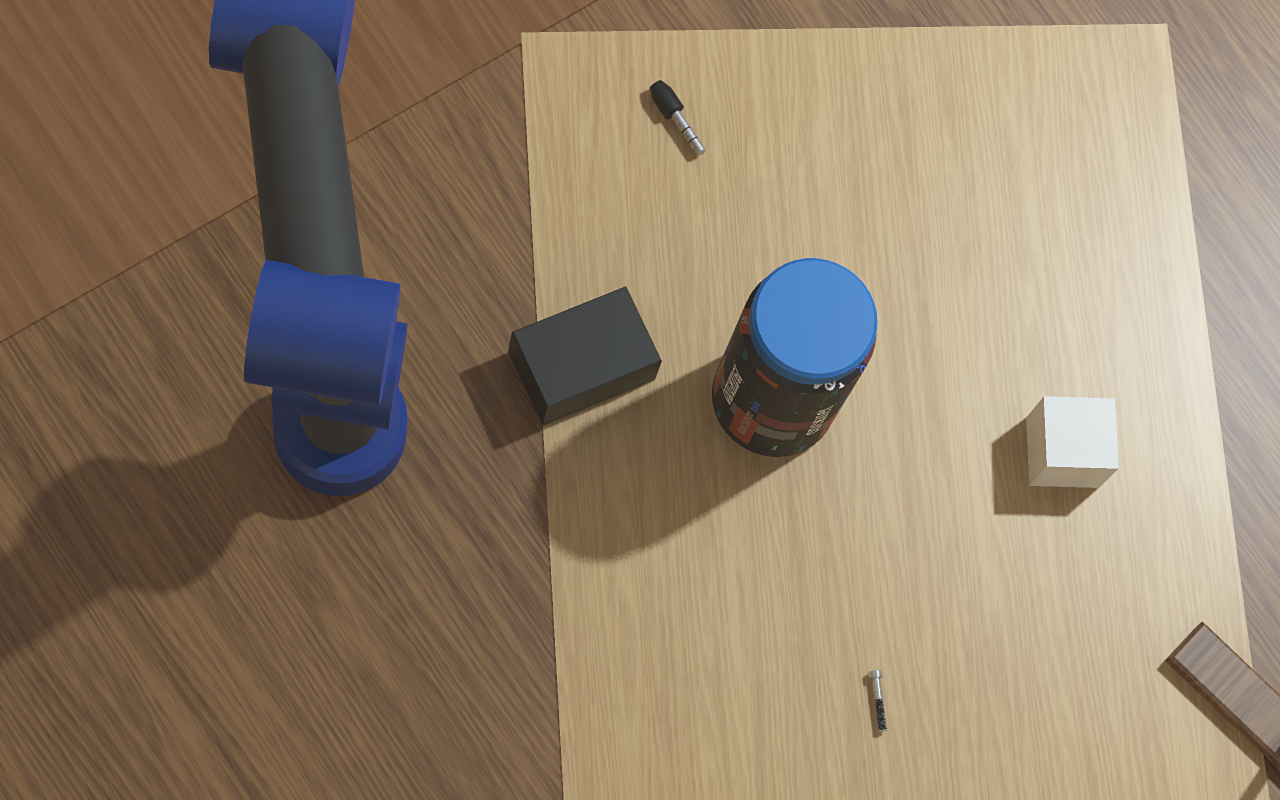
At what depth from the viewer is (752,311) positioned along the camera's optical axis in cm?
140.2

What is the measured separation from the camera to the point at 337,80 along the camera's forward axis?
1.290 metres

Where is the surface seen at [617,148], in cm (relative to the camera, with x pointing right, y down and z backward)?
(-1.3, -14.8, -157.8)

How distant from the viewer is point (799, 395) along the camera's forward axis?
1.415 m

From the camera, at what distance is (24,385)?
1.499 metres

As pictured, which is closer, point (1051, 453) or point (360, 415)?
point (360, 415)

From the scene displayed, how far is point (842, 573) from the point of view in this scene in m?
1.516

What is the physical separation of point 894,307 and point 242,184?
110.8cm

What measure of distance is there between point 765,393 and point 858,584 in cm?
14.7

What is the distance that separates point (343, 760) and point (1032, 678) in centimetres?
38.8

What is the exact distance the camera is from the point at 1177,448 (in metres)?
1.559

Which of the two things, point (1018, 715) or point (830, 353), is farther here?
point (1018, 715)

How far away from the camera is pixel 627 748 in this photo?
1473mm

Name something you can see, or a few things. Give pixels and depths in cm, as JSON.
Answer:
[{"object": "bolt", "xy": [878, 698], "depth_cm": 149.0}, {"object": "box", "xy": [584, 355], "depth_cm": 149.9}]

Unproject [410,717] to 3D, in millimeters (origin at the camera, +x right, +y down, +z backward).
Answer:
(-126, 174, -1466)

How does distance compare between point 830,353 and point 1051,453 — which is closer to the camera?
point 830,353

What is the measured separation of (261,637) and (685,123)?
0.390 metres

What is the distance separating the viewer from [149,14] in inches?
101.25
